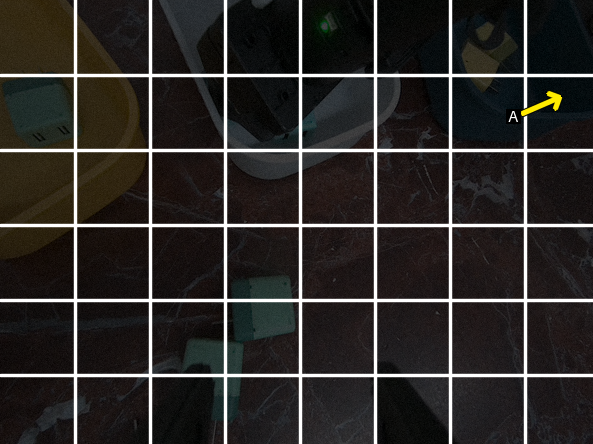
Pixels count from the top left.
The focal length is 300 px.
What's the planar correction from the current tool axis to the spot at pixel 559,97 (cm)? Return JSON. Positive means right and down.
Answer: {"right_cm": 29.8, "down_cm": -4.3}
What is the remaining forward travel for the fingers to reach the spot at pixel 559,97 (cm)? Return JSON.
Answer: {"value_cm": 28.6}
